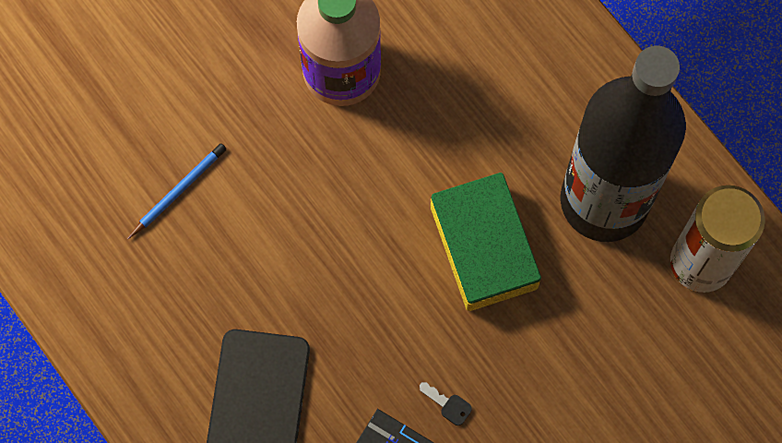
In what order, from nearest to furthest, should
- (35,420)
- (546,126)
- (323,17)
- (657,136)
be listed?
(657,136), (323,17), (546,126), (35,420)

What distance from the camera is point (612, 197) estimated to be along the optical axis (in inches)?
52.93

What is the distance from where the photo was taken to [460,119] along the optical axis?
1.490m

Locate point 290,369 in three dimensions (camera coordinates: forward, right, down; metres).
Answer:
(1.419, -0.082, 0.121)

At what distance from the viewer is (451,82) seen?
1500 millimetres

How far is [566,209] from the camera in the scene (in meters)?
1.448

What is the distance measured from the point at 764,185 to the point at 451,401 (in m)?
0.918

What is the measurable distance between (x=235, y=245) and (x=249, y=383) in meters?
0.120

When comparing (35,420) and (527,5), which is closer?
(527,5)

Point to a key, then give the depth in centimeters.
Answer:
[448, 404], 141.5 centimeters

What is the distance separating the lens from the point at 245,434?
140.4 cm

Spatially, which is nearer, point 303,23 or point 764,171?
point 303,23

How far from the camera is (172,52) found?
4.947 feet

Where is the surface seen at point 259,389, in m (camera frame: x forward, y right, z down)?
(1.415, -0.107, 0.136)

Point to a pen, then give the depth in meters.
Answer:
[179,188], 1.464 meters

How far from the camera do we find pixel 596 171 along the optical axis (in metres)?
1.312

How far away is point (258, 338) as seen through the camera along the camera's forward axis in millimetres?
1427

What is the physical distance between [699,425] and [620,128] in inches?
11.65

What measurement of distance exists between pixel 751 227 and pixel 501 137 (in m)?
0.254
